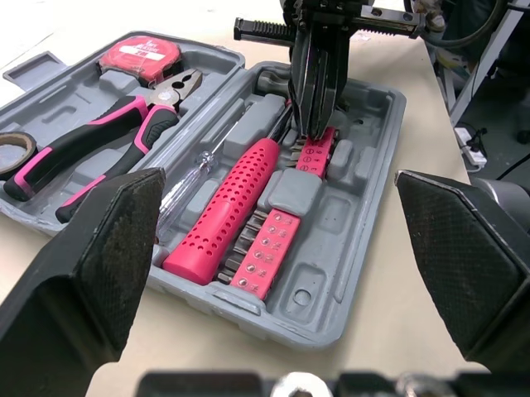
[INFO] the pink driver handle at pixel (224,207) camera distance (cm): 15.7
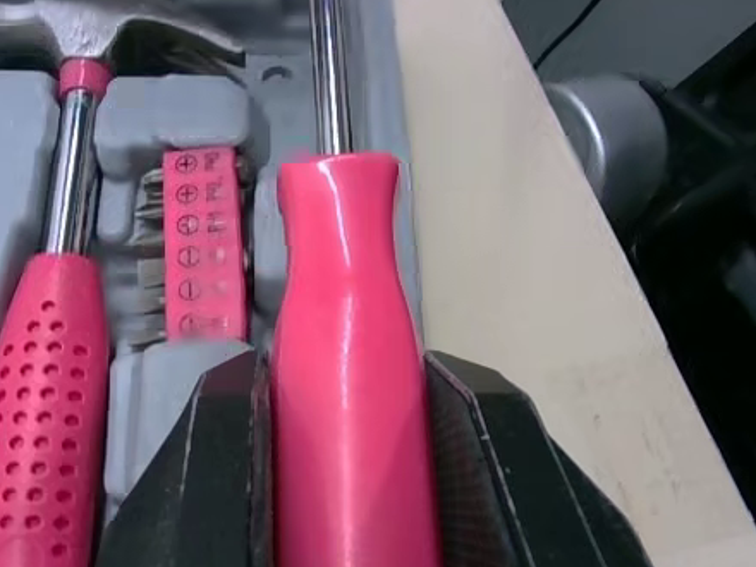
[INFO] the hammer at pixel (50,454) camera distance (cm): 11.2
